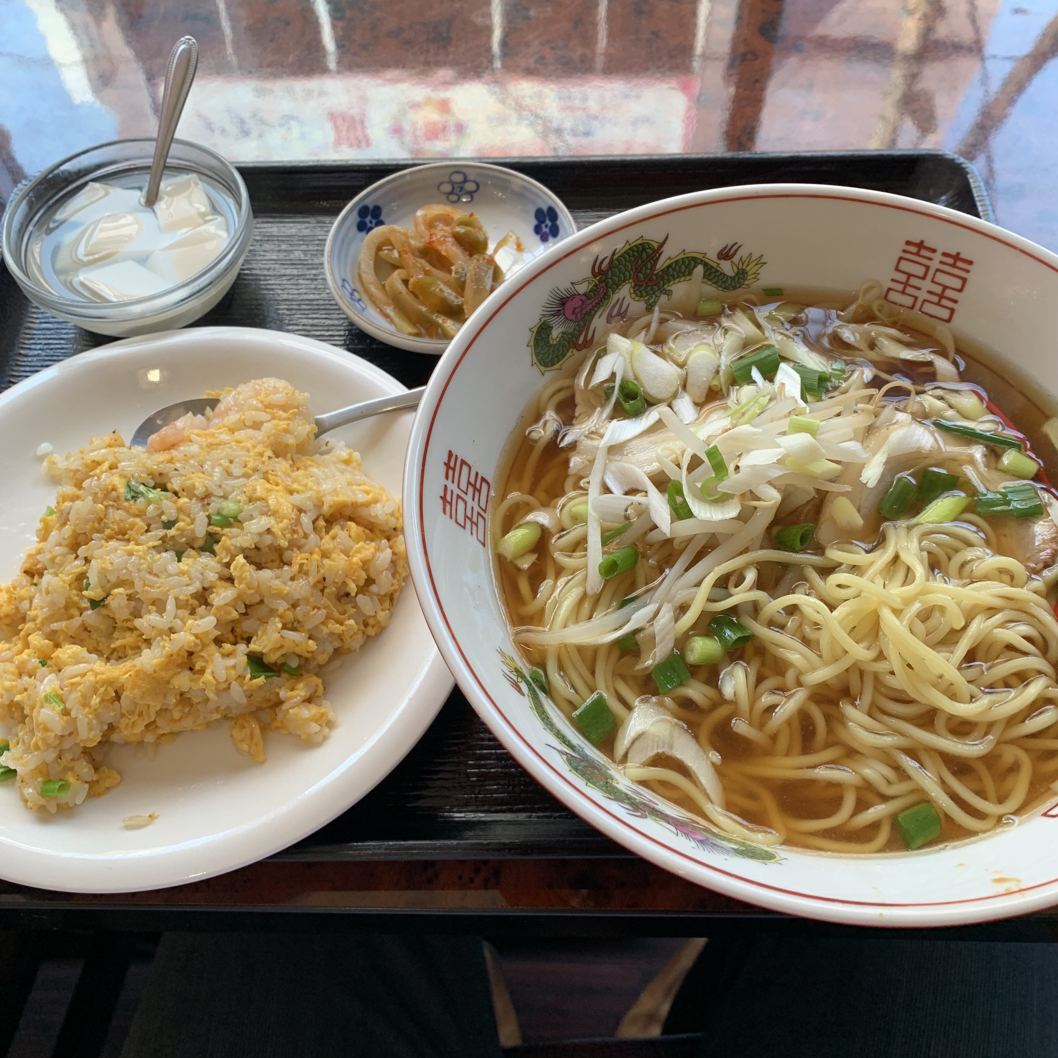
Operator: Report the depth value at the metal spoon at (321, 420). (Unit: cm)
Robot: 39.0cm
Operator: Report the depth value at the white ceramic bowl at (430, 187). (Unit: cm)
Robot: 45.6cm
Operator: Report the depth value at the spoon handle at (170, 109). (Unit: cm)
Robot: 43.4cm
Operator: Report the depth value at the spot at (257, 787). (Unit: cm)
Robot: 31.9cm
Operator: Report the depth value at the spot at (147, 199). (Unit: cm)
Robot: 44.5cm
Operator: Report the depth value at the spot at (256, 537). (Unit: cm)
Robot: 34.1cm
